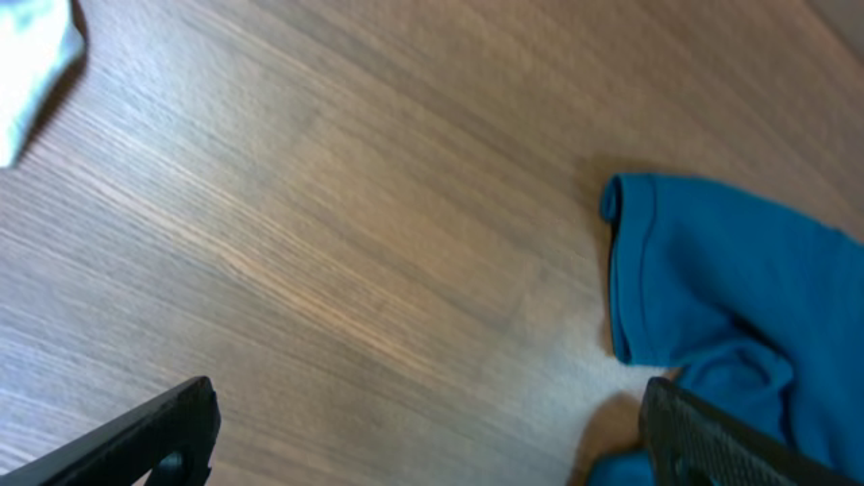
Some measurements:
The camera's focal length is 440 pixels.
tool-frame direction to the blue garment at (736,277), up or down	down
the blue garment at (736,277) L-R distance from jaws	right 20.4 centimeters
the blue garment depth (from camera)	29.1 centimeters
